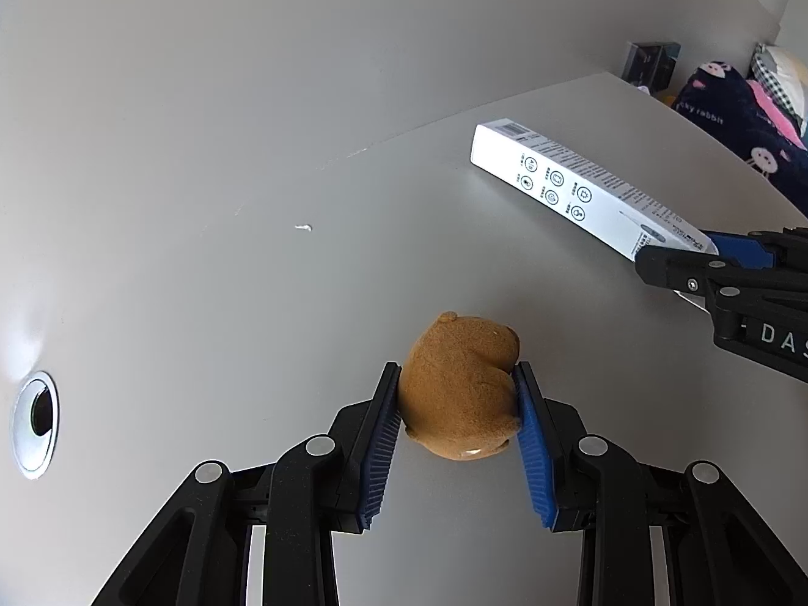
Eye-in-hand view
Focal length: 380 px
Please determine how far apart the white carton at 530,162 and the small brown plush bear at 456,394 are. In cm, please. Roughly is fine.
Estimated: 14 cm.

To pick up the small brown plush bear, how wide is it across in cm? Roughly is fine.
It measures about 3 cm.

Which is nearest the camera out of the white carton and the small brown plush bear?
The small brown plush bear is nearer.

